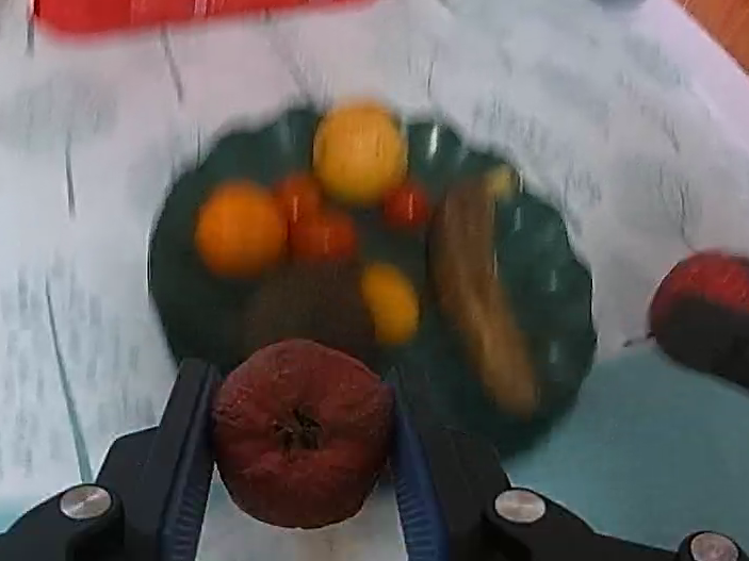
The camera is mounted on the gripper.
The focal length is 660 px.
**Someone wants to drag the dark green plate @ 547,281 to the orange fruit @ 239,228. Do they drag it right or left in the picture?
A) left
B) right**
A)

**Is the red fruit @ 297,415 down or up from the orange fruit @ 239,228, going by the image?
A) down
B) up**
A)

**To bring the dark green plate @ 547,281 to the red fruit @ 297,415, should the robot move it toward the left or the right side of the image?
A) left
B) right**
A)

**If the red fruit @ 297,415 stays put, does the orange fruit @ 239,228 need a nudge closer to the camera or farther from the camera to meet it?
A) closer
B) farther**
A)

**In the robot's view, is the orange fruit @ 239,228 wider than 3.2cm?
A) No
B) Yes**
B)

**camera-relative depth of the red fruit @ 297,415 versus the dark green plate @ 547,281: closer or farther?
A) farther
B) closer**
B)

